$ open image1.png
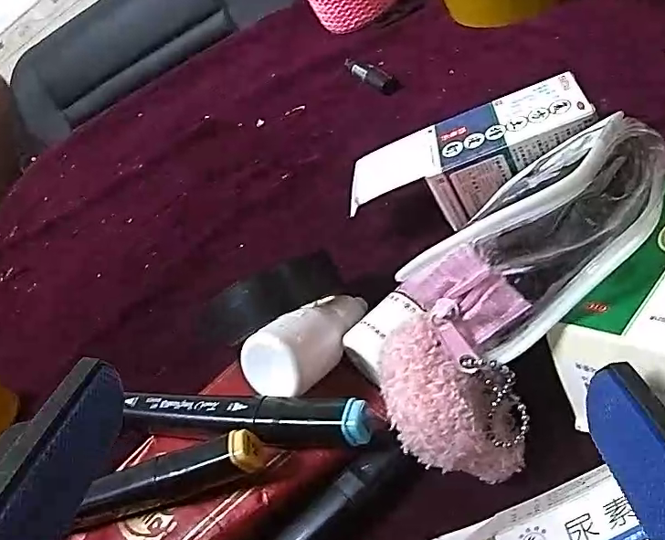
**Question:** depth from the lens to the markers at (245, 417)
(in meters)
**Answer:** approx. 0.184m

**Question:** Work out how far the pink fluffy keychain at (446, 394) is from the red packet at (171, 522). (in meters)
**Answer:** approx. 0.110m

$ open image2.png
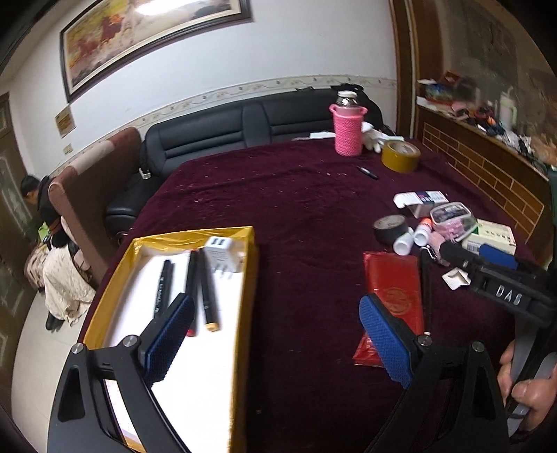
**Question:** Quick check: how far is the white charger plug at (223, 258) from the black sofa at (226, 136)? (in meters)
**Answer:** approx. 1.345m

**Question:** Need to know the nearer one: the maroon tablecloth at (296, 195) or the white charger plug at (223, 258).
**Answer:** the white charger plug

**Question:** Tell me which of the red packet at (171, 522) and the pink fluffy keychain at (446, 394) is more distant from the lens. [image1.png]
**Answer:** the red packet

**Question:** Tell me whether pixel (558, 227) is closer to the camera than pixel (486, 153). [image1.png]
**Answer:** yep

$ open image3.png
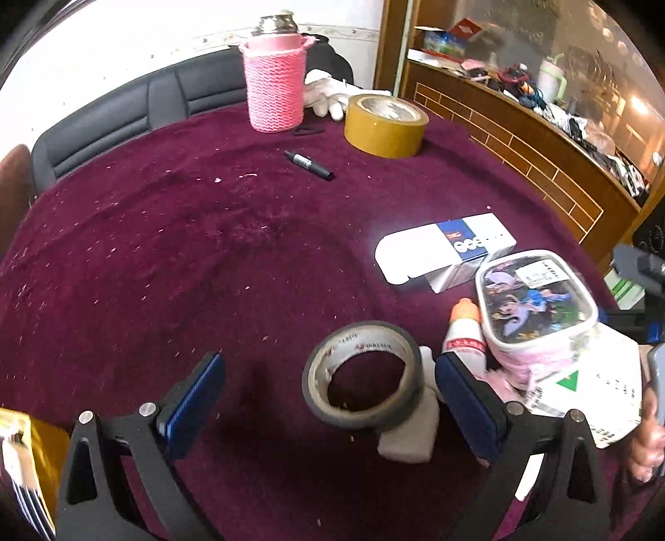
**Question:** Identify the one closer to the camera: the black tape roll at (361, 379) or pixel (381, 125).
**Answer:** the black tape roll at (361, 379)

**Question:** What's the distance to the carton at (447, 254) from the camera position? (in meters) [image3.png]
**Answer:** approx. 0.151m

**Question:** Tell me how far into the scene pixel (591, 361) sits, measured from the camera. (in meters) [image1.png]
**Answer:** approx. 0.126m

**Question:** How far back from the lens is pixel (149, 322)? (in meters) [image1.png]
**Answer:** approx. 0.319m

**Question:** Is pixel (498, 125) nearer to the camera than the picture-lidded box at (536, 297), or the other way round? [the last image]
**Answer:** the picture-lidded box at (536, 297)

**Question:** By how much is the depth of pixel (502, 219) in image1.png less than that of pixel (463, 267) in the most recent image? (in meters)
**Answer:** 0.021m

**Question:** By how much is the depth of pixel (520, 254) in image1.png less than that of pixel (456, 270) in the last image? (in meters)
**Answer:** 0.021m

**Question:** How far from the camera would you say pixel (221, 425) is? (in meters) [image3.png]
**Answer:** approx. 0.114m

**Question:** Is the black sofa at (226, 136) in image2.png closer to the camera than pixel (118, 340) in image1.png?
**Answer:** nope

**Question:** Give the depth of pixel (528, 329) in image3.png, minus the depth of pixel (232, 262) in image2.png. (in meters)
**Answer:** -0.178m

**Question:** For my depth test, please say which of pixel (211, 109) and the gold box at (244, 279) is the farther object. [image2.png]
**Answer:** pixel (211, 109)

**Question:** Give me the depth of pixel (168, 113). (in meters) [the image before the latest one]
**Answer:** approx. 1.416m

